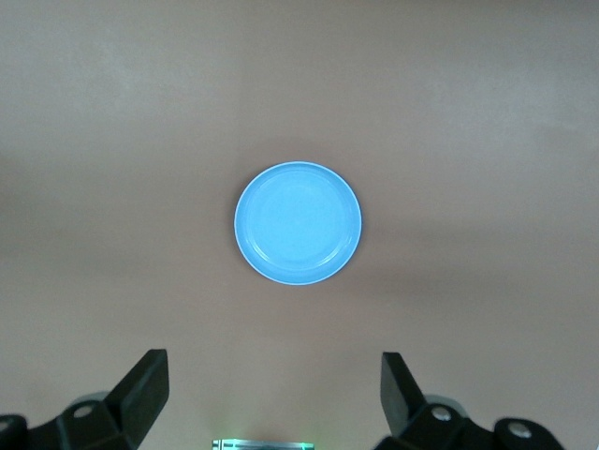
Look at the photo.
Question: where's the blue plate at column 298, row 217 from the tool tip, lateral vertical and depth
Answer: right: 9 mm, up: 24 mm, forward: 424 mm

